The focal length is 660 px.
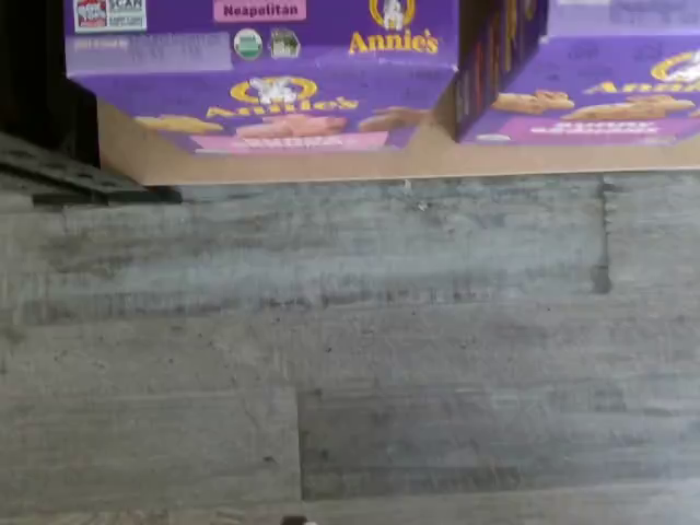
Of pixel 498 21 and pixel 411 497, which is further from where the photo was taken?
pixel 411 497

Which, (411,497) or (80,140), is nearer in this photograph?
(80,140)

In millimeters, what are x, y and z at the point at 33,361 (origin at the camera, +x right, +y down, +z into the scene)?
(-245, 65, 499)

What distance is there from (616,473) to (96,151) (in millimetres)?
432

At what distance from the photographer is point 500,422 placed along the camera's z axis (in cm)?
49.8

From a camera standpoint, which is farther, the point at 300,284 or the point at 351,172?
the point at 300,284

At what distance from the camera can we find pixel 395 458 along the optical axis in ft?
1.633

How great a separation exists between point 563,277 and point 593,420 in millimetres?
109

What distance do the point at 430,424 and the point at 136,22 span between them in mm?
360

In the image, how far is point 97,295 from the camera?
19.67 inches

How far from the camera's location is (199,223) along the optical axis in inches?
19.72

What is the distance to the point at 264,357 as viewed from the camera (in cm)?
49.9

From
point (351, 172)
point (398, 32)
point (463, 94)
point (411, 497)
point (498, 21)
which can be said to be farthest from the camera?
point (411, 497)

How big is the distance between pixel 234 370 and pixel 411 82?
30.7cm

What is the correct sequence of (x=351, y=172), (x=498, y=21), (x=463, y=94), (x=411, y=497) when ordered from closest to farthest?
(x=498, y=21)
(x=463, y=94)
(x=351, y=172)
(x=411, y=497)

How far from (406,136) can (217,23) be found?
162 millimetres

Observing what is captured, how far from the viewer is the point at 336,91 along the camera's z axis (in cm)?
26.6

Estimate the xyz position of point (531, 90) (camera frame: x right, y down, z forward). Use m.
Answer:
(0.077, -0.082, 0.297)

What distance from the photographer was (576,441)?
0.498 metres

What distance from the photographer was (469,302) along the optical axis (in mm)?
500

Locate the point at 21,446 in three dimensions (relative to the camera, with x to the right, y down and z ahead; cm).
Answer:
(-25.4, 12.9, 49.8)

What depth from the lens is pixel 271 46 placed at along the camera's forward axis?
229 mm

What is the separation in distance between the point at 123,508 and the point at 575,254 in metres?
0.391
